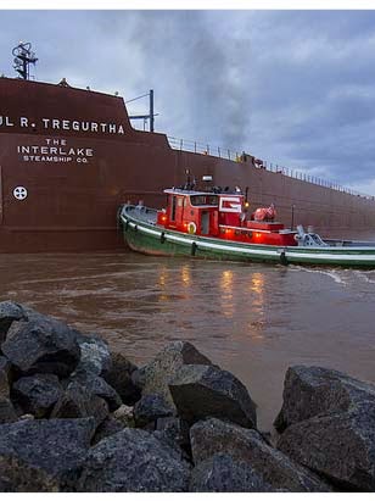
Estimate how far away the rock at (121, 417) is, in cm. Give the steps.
Edges: (112, 416), (134, 416)
Real size ≈ 15.3 cm
Apparent size = 134 - 112 = 22 px
Focal length ≈ 400 px
Distance = focal length * real size / apparent size = 400 * 15.3 / 22 = 278.2 cm
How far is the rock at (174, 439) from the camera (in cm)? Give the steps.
Edges: (154, 427), (190, 456)
Real size ≈ 30.2 cm
Apparent size = sqrt((190 - 154)^2 + (456 - 427)^2) = 46 px
Distance = focal length * real size / apparent size = 400 * 30.2 / 46 = 262.6 cm
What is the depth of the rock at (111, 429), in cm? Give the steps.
Edges: (91, 443), (125, 423)
Real size ≈ 25.3 cm
Apparent size = sqrt((125 - 91)^2 + (443 - 423)^2) = 39 px
Distance = focal length * real size / apparent size = 400 * 25.3 / 39 = 259.5 cm
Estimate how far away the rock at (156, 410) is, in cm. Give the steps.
Edges: (135, 422), (171, 404)
Real size ≈ 29.0 cm
Apparent size = sqrt((171 - 135)^2 + (422 - 404)^2) = 40 px
Distance = focal length * real size / apparent size = 400 * 29.0 / 40 = 290.0 cm
